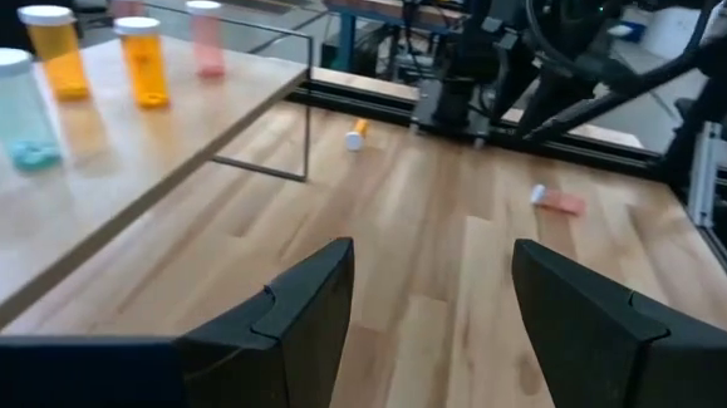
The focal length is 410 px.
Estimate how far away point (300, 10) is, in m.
4.362
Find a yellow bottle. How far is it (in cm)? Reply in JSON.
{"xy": [134, 28], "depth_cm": 27.8}
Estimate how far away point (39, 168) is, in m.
0.231
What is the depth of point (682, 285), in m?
0.449
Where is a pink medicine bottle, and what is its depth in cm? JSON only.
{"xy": [205, 9], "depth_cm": 34.3}
